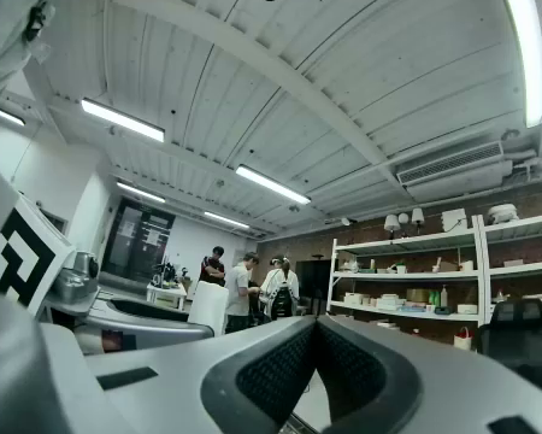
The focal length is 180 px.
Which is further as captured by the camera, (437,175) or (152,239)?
(152,239)

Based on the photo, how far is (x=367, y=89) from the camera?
136.2 cm

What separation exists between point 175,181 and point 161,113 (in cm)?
219.5

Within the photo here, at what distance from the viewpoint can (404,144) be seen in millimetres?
1746

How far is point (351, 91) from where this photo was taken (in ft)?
4.722

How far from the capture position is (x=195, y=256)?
553.9 centimetres

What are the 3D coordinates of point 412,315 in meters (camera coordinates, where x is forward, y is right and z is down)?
(1.393, 1.452, 1.059)

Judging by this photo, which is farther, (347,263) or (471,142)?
(347,263)

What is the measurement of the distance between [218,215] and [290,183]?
94.25 inches

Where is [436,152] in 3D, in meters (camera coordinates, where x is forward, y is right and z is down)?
(1.597, 1.971, -0.853)

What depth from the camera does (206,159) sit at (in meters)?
3.107

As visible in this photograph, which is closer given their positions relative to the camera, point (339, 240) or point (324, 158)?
point (324, 158)

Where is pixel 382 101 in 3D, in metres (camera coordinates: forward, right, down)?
(1.408, 1.020, -1.164)

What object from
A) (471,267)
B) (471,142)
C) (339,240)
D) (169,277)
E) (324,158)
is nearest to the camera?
(471,267)

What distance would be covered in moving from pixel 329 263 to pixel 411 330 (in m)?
1.739

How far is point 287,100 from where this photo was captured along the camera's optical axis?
69.79 inches

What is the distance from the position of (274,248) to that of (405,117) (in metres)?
5.056

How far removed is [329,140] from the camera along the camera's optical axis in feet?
6.946

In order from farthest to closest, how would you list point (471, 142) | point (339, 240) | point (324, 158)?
point (339, 240)
point (324, 158)
point (471, 142)

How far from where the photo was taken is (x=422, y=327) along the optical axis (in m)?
1.621

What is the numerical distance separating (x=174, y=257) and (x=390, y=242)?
5.529 meters

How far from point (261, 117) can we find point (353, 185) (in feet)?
5.885

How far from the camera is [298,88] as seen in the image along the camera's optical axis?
4.657 ft
